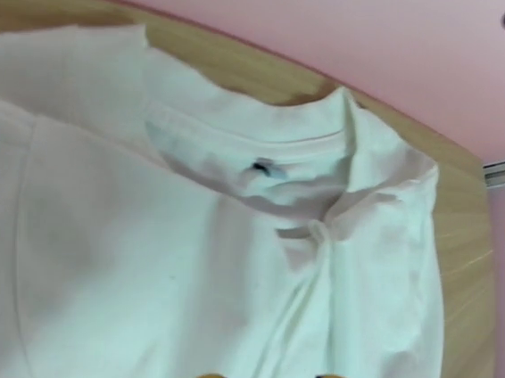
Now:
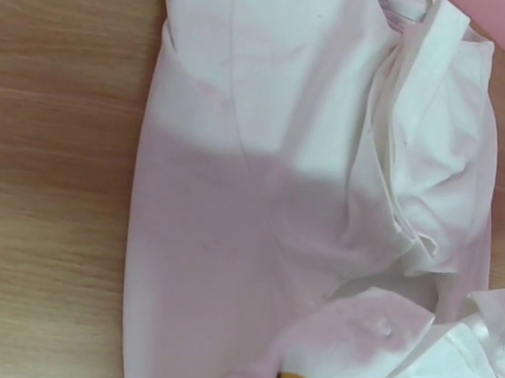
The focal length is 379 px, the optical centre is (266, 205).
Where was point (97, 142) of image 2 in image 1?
out of view
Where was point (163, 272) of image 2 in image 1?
out of view
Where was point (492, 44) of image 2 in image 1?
[434, 168]
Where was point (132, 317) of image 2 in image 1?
out of view
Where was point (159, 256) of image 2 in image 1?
out of view
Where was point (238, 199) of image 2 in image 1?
out of view
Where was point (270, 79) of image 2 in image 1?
out of view
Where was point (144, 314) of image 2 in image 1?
out of view
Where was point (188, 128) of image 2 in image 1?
out of view
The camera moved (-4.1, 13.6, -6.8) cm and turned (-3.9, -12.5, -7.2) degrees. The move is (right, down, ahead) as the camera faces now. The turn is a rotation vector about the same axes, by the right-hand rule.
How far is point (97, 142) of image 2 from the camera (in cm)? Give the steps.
Same point in image 1: out of view, so can't triangulate
Estimated depth ~ 15.4 cm
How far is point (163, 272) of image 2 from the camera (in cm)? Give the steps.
Same point in image 1: out of view, so can't triangulate
Estimated depth ~ 16.7 cm
